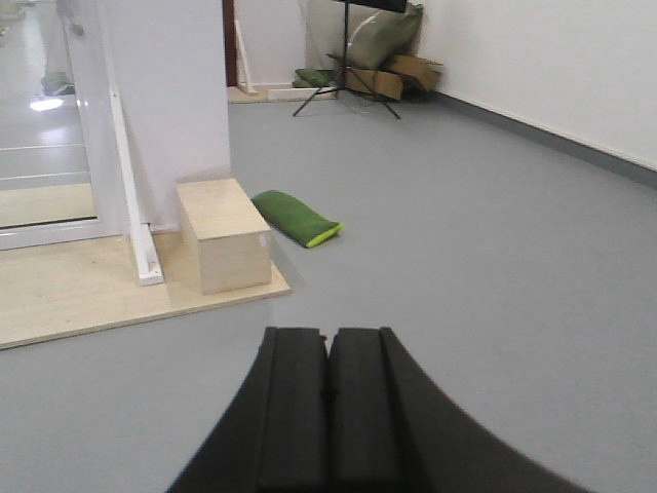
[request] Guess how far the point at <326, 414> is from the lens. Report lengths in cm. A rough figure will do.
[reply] Its depth is about 11 cm.
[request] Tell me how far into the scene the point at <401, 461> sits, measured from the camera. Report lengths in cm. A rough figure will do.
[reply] 9 cm, roughly.
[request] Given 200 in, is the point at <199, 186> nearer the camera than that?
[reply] yep
